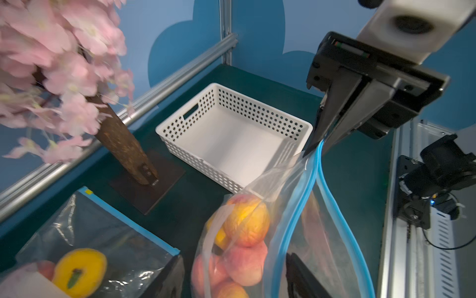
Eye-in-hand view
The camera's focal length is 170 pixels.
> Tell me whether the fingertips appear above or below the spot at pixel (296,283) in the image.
above
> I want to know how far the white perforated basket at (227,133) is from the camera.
507 millimetres
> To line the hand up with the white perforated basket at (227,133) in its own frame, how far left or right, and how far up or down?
23 millimetres to the left, 72 millimetres down
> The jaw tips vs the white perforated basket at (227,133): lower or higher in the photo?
lower
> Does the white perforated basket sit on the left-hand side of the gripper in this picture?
yep
